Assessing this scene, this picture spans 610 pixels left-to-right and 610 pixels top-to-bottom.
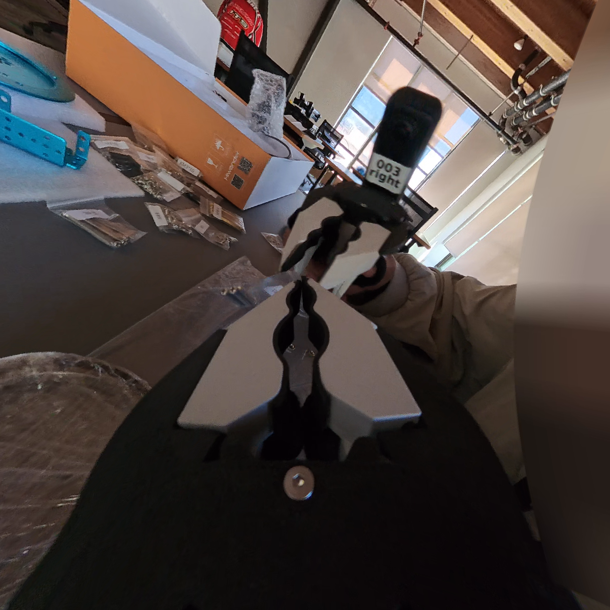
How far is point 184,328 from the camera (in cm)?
18.6

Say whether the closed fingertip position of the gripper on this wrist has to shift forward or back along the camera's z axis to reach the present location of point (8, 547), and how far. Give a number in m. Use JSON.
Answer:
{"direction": "back", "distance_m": 0.072}

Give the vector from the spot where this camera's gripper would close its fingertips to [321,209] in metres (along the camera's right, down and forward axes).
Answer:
(0.014, -0.066, 0.063)

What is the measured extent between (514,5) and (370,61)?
2473 mm

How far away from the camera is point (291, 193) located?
24.23 inches

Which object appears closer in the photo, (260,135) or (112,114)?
(112,114)

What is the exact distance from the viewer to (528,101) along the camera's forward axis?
3.663 m

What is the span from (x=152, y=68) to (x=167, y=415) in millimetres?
434

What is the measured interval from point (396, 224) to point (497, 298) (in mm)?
221

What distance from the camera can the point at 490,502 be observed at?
2.00 inches

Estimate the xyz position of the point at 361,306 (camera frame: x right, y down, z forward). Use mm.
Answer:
(77, 2, 350)

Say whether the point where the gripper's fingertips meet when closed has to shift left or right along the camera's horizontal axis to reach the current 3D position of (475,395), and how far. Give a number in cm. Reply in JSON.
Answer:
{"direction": "right", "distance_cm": 23.1}

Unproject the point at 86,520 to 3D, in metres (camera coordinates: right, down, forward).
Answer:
(-0.041, 0.040, 0.048)

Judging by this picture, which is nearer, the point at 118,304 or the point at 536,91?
the point at 118,304

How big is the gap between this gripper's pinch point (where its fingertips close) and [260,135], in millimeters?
467

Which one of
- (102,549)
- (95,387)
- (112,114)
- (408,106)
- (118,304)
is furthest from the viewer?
(112,114)

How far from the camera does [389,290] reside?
12.95 inches

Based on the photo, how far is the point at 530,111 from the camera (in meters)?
3.829

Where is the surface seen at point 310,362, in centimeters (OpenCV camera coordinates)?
(0.5, 5.6, 24.5)

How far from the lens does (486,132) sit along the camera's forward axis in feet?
15.973

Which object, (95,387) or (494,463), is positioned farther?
(95,387)

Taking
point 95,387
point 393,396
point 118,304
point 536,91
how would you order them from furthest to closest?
point 536,91, point 118,304, point 95,387, point 393,396

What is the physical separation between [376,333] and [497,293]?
0.352 metres

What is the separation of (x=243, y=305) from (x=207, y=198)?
185mm

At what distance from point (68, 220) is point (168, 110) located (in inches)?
9.52

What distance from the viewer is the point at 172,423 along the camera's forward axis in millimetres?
64

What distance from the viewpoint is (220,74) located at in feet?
7.380
